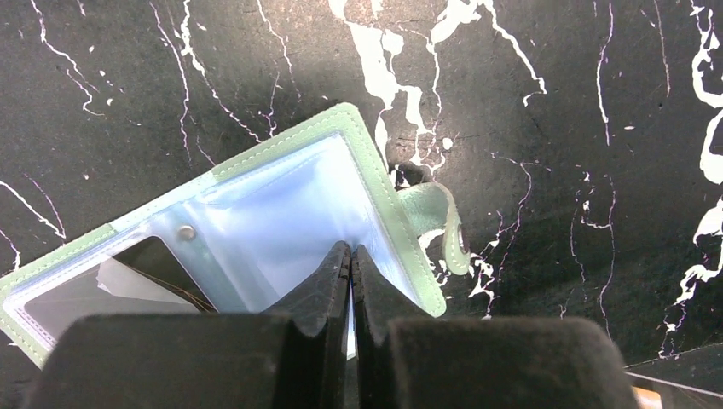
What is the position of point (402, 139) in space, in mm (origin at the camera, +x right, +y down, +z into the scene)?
(19, -27, 143)

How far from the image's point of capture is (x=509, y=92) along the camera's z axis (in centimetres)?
14.3

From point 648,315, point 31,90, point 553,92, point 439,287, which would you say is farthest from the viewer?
point 648,315

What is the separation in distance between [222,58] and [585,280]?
0.187m

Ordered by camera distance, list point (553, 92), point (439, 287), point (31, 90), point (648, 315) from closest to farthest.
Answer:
1. point (31, 90)
2. point (553, 92)
3. point (439, 287)
4. point (648, 315)

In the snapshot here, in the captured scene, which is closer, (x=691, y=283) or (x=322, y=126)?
(x=322, y=126)

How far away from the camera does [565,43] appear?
0.457 ft

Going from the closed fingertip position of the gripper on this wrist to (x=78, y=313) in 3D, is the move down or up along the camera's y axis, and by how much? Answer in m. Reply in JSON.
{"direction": "down", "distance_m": 0.026}

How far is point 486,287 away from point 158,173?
0.147m

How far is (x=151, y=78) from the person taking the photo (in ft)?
0.412

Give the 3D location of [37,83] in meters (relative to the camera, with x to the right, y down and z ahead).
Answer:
(-0.106, -0.042, 0.122)

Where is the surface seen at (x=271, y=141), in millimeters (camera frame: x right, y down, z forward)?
(-31, -25, 137)

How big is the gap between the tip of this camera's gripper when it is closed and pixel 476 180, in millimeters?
60

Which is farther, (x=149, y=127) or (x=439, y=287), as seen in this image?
(x=439, y=287)

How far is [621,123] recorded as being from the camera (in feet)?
0.501

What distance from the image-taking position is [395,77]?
0.135 metres

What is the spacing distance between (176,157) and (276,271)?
59mm

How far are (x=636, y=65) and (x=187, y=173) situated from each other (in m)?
0.181

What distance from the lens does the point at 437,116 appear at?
0.466 ft

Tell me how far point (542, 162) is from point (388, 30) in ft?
0.274

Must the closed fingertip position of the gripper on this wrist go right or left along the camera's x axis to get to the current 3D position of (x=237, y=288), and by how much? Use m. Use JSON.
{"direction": "left", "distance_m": 0.047}

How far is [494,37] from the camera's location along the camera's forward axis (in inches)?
5.33

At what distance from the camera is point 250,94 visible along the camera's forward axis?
13.1 centimetres

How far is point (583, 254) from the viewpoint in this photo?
0.565 ft

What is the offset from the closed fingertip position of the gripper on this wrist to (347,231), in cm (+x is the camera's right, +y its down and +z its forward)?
(-0.1, -0.8, 0.3)

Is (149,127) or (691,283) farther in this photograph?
(691,283)

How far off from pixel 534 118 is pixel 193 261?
0.149 meters
